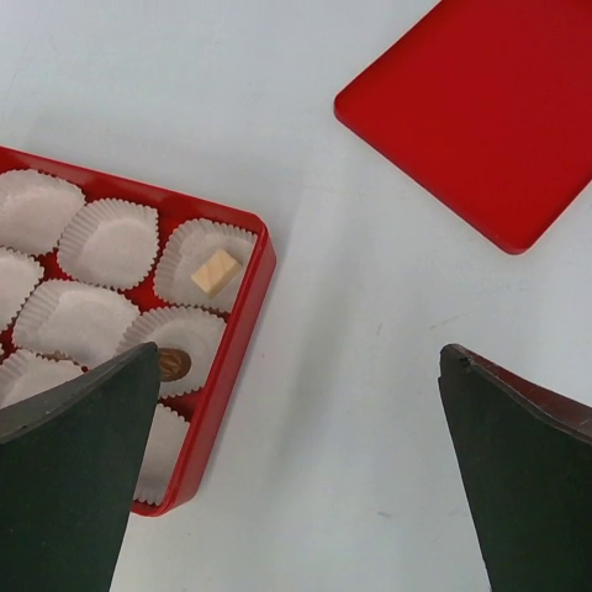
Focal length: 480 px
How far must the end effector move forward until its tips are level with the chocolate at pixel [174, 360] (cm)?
10.2
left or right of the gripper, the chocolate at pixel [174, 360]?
left
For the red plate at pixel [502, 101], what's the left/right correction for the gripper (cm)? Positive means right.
16.9
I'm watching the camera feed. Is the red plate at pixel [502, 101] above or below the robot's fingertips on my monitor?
above
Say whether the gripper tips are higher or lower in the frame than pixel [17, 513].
higher
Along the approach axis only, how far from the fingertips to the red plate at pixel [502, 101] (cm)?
29.8
